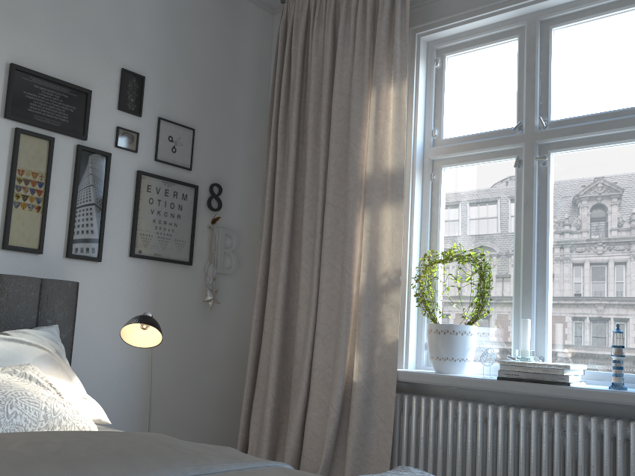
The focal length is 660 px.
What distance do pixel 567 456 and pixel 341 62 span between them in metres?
2.00

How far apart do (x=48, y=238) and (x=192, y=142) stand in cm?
94

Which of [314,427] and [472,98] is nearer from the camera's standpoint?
[314,427]

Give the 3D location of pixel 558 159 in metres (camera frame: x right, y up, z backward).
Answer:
(1.03, 0.33, -2.84)

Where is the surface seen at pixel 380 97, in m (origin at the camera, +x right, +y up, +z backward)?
(0.28, 0.64, -3.04)

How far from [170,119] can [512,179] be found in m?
1.68

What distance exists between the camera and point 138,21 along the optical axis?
127 inches

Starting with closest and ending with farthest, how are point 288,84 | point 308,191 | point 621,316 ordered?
point 621,316 < point 308,191 < point 288,84

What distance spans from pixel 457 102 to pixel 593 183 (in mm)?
787

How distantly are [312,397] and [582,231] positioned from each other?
4.46 ft

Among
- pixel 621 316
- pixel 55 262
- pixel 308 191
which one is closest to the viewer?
pixel 621 316

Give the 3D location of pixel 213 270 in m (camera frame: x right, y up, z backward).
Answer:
(-0.54, -0.17, -3.44)

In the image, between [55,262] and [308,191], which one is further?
[308,191]

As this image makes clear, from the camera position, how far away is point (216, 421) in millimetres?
3456

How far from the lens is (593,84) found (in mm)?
2797

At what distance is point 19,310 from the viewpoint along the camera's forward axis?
2525 millimetres

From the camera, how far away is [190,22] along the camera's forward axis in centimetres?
347

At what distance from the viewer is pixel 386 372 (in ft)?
9.38

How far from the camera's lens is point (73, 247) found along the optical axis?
9.44 ft

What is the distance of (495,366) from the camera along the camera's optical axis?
2.86 meters

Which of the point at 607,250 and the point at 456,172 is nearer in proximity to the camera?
the point at 607,250

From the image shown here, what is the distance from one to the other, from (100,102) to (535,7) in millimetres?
1977

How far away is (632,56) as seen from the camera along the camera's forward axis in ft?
8.90
